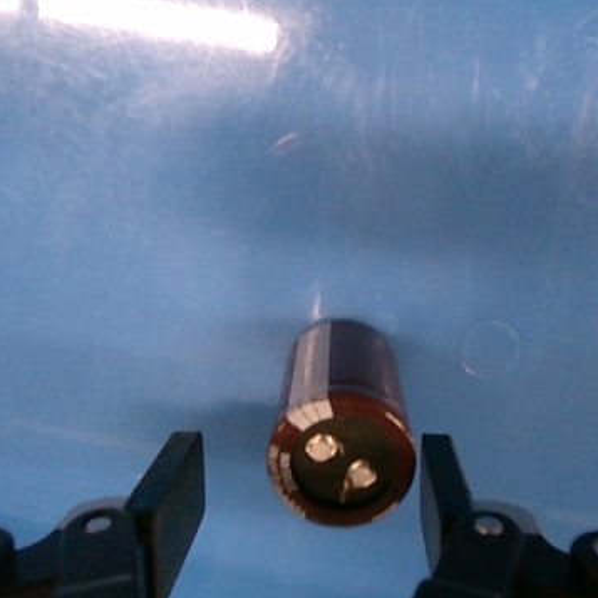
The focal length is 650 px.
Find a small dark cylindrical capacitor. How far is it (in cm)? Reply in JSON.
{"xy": [342, 448], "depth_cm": 12.9}
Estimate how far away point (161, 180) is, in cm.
16.4
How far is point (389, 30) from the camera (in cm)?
15.7
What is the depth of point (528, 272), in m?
0.171
